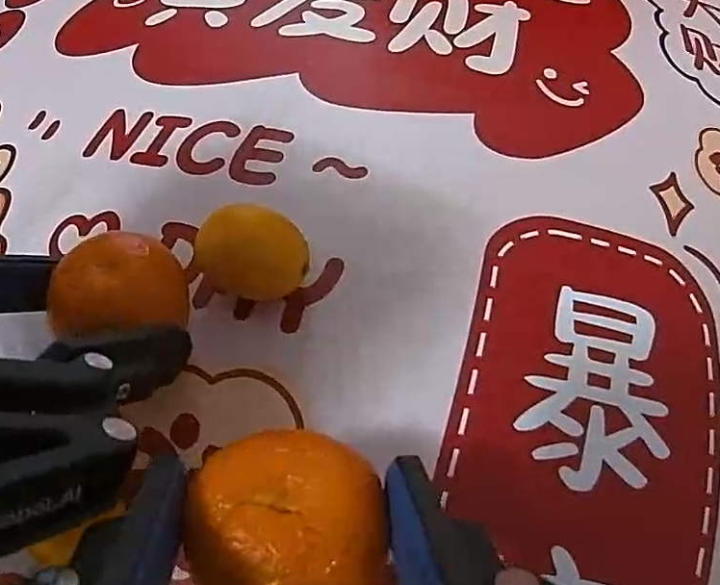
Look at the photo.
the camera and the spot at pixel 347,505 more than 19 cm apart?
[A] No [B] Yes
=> [A] No
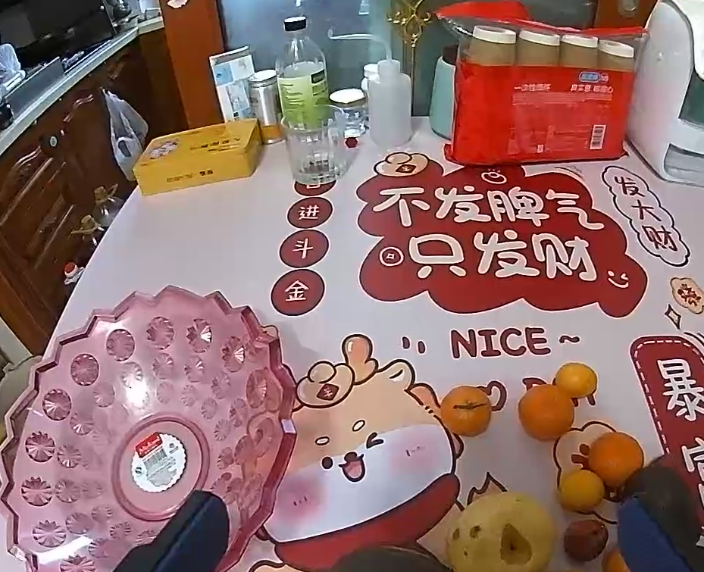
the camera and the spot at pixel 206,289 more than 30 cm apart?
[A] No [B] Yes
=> [B] Yes
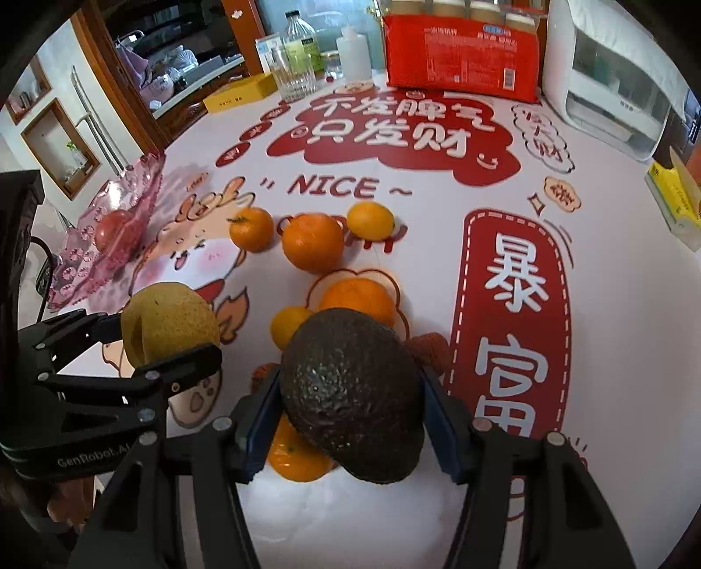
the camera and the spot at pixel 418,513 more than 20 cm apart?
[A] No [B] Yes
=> [A] No
